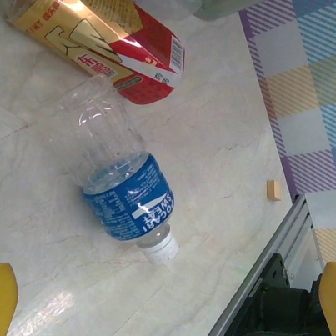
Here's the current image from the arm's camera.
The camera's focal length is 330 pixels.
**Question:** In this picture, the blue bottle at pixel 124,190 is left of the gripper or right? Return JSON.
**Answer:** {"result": "left"}

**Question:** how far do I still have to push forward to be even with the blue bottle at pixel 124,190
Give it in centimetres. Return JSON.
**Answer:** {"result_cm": 13.4}

